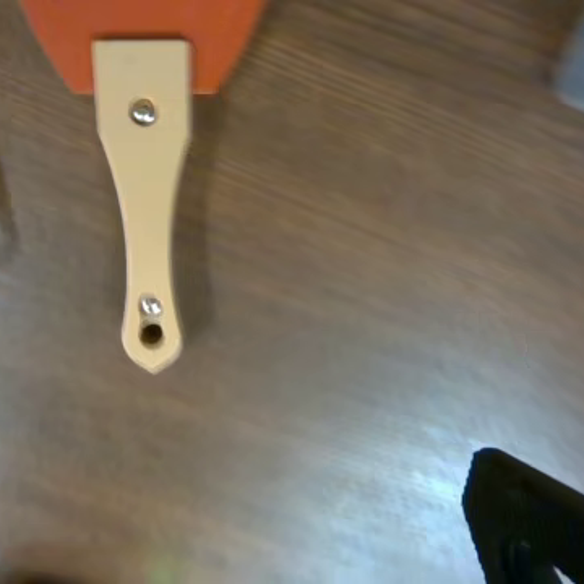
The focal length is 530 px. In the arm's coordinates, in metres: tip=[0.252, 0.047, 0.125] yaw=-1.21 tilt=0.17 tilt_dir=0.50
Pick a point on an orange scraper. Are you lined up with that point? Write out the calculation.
Orange scraper: at (145, 51)
Going straight down, the gripper lands at: (227, 279)
Offset right in the picture ≈ -0.030 m
Offset up in the picture ≈ 0.088 m
Picture right, in the arm's axes = (cos(yaw), sin(yaw)) = (cos(-1.21), sin(-1.21)) = (0.353, -0.936)
Picture up, in the arm's axes = (-sin(yaw), cos(yaw)) = (0.936, 0.353)
Move = offset right × picture right + offset up × picture up = -0.030 × (0.353, -0.936) + 0.088 × (0.936, 0.353) = (0.072, 0.059) m
New position = tip + move = (0.252, 0.047) + (0.072, 0.059) = (0.324, 0.106) m
Length of the move = √(0.072² + 0.059²) = 0.093 m
Lined up (within 0.02 m)? 0.093 ≥ 0.02, so no
